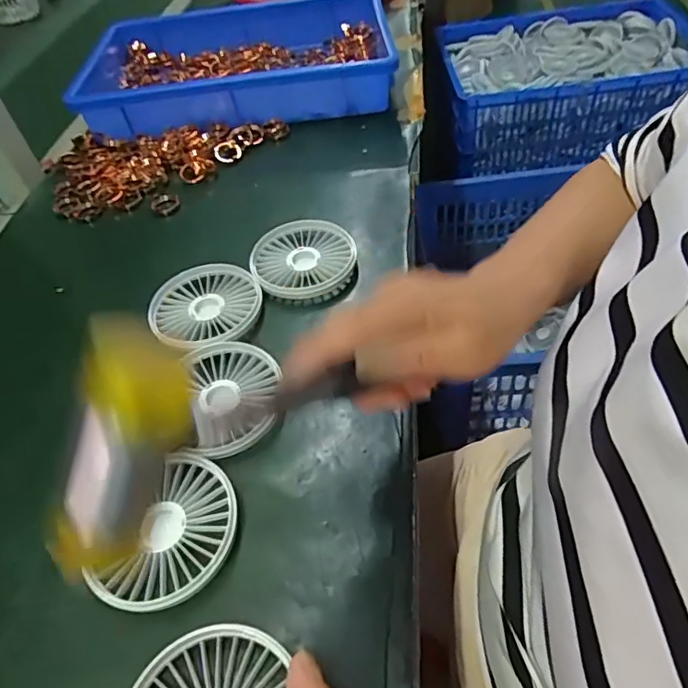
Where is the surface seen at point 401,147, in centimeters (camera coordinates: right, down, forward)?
(6.1, -20.9, 57.3)

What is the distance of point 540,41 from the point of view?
1.54 metres

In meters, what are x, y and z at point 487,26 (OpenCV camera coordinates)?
(0.427, -0.950, 1.602)

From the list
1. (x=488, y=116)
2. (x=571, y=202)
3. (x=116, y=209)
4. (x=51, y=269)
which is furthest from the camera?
(x=488, y=116)

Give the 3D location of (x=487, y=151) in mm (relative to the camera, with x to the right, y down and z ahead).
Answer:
(374, -506, 1413)

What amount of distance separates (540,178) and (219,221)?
831mm

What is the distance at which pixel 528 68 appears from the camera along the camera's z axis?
1419 millimetres

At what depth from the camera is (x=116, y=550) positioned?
0.14m

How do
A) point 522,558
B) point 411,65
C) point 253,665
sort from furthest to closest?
1. point 411,65
2. point 522,558
3. point 253,665

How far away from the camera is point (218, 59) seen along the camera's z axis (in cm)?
69.0

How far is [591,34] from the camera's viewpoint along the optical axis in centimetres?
151.8

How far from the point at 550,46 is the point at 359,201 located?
1.34 m

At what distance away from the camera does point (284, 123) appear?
60.5 cm

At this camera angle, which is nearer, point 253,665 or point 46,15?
point 253,665

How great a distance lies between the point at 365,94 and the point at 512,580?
504mm

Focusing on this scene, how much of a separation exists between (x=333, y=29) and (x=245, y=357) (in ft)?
1.83

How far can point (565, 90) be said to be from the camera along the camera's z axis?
1300mm

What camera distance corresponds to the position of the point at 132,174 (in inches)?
21.60

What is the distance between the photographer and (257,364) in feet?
1.28

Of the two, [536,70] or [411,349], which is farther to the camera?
[536,70]

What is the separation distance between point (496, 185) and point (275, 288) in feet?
2.64

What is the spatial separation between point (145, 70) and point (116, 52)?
0.145 ft

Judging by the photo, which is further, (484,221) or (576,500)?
(484,221)
